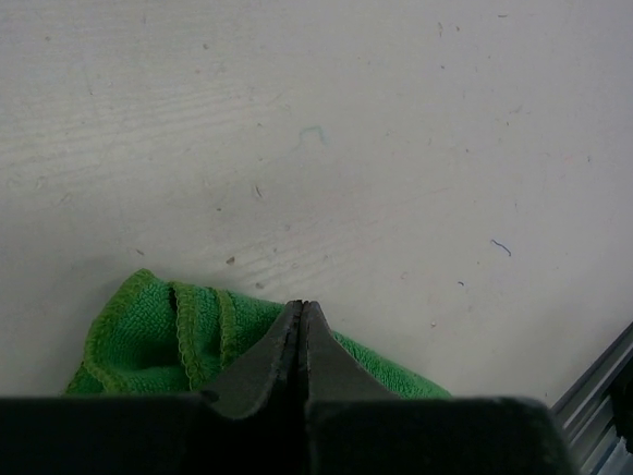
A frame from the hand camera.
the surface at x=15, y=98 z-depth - 0.126 m.
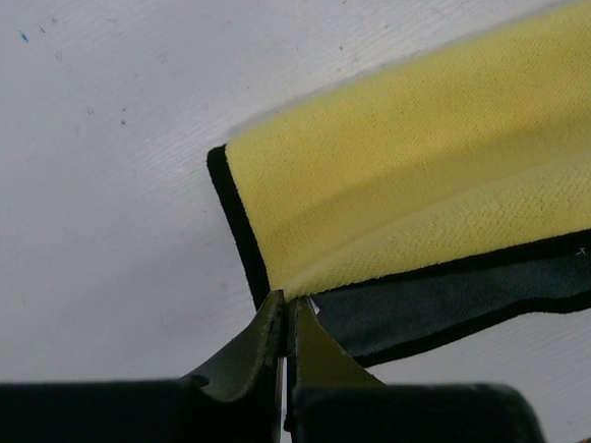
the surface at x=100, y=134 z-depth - 0.215 m.
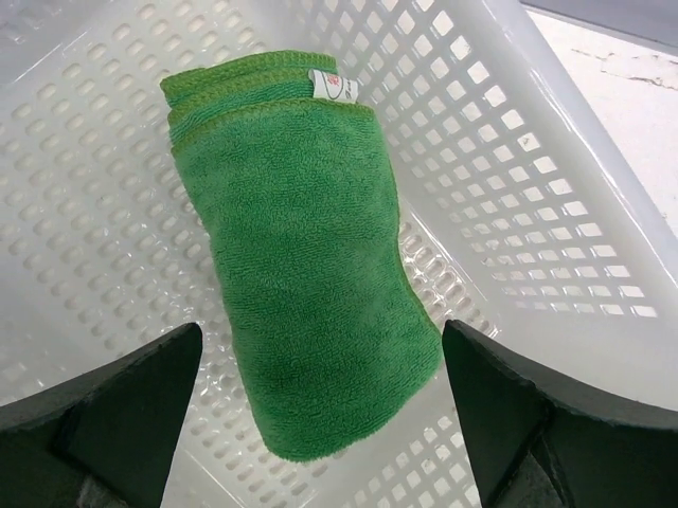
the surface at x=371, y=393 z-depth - 0.168 m.
